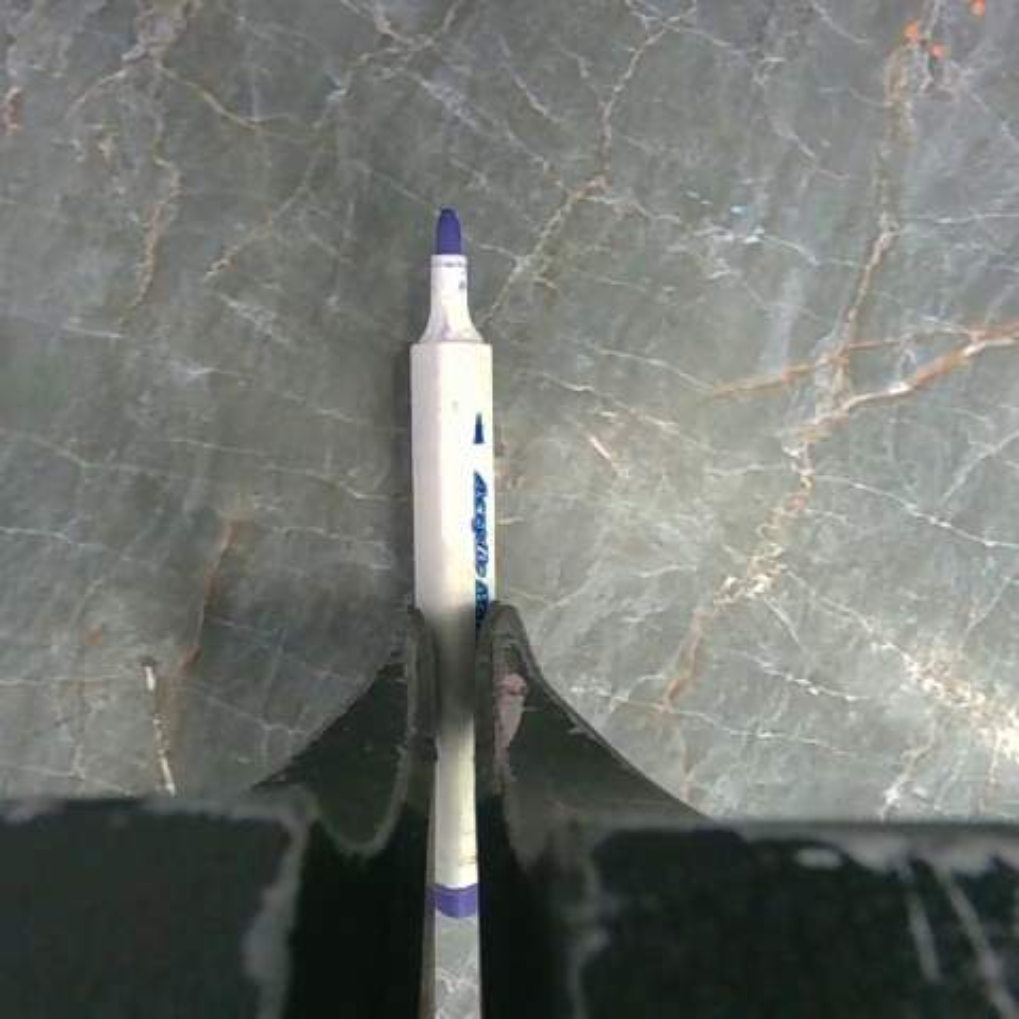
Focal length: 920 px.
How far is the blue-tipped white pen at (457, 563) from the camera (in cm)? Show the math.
Actual size ~ 1.2 cm
Endpoints: (415, 563), (493, 563)
Apparent size = 493 - 415 = 78 px
Distance from the camera = focal length * actual size / apparent size = 920 * 1.2 / 78 = 14.2 cm
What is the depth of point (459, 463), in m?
0.139
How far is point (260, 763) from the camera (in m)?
0.153
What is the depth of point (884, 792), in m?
0.181
